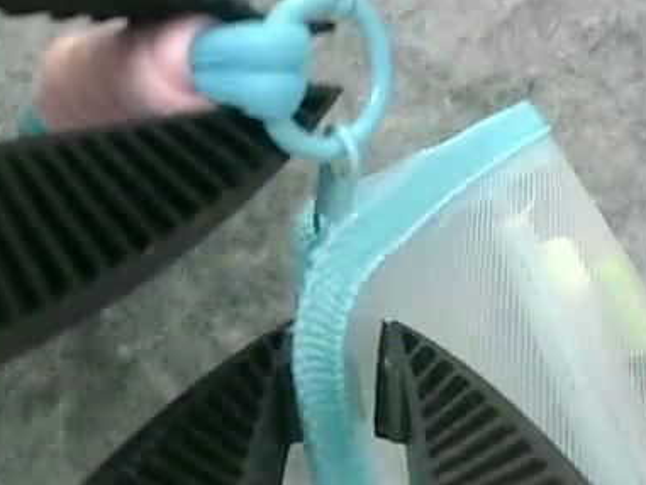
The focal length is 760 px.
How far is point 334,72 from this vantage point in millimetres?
221

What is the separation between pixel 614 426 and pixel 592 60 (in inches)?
4.58

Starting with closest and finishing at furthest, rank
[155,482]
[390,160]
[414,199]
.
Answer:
[155,482] → [414,199] → [390,160]

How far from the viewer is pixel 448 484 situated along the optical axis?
0.095m

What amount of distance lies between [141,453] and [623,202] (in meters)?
0.180

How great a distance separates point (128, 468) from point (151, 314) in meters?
0.105

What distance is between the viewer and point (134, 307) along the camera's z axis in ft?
0.646

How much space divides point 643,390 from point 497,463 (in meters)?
0.125

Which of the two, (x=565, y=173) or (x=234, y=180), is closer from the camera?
(x=234, y=180)

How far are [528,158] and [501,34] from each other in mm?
45

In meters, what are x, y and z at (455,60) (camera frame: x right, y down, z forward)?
(0.040, -0.056, 0.229)

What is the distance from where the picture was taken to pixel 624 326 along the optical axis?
0.678 feet

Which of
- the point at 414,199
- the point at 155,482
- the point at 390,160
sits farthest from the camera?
the point at 390,160

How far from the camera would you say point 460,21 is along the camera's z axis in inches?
9.16

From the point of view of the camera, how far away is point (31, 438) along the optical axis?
0.613 feet

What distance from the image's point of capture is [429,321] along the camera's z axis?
0.605ft

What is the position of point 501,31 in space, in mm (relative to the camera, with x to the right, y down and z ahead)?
(56, -66, 235)

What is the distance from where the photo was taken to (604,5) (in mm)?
245

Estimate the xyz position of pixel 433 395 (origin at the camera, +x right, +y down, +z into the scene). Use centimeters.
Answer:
(1.6, 2.3, 11.3)

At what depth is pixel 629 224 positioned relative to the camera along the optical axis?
0.230 metres

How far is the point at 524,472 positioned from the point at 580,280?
12.1 centimetres

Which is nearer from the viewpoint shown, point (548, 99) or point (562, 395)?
point (562, 395)

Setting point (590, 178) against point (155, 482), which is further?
point (590, 178)
